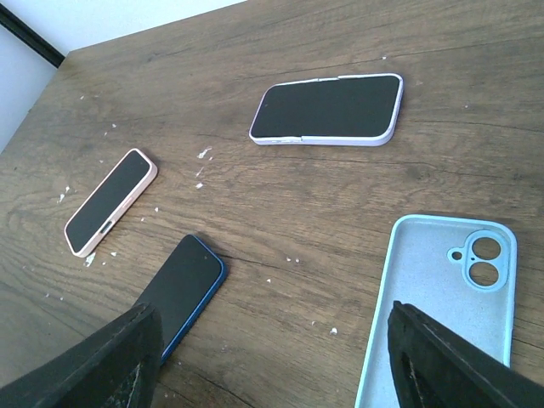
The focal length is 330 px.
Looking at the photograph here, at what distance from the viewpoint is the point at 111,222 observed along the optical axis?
1.358 feet

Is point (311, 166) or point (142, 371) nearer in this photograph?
point (142, 371)

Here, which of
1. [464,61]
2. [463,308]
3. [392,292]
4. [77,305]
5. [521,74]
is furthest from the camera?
[77,305]

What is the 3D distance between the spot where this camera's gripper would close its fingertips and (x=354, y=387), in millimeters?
163

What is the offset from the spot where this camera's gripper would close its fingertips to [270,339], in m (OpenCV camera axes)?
(-0.001, 0.073, 0.167)

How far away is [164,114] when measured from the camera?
484mm

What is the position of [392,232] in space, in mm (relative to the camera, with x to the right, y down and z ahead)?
(90, 21, 244)

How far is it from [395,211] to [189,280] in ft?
0.64

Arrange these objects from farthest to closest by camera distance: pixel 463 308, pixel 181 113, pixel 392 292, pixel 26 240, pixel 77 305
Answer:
1. pixel 26 240
2. pixel 181 113
3. pixel 77 305
4. pixel 392 292
5. pixel 463 308

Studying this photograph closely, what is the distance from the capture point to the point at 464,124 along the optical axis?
26.6cm

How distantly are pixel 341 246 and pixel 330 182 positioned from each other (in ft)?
0.20

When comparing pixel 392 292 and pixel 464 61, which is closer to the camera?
pixel 392 292

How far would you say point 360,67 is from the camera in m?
0.34

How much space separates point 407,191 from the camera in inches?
10.38

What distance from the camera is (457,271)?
22.0cm

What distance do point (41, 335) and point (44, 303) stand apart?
4.1 centimetres

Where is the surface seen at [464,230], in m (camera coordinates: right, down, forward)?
(0.135, 0.019, 0.229)

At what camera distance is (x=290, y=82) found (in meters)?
0.39

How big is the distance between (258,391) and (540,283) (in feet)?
0.66

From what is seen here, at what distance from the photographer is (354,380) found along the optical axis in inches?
8.78

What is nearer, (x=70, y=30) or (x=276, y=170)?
(x=276, y=170)

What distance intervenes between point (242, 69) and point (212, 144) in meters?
0.12

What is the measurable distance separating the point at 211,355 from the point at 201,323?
0.099 feet

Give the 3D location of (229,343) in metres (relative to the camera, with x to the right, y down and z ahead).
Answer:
(-0.034, 0.117, 0.277)

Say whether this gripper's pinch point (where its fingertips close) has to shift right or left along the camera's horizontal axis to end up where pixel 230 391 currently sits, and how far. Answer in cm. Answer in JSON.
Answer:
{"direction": "left", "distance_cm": 3.3}

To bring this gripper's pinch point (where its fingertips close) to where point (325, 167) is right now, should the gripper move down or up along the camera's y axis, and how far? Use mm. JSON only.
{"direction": "up", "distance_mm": 69}

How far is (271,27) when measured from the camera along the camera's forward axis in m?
0.46
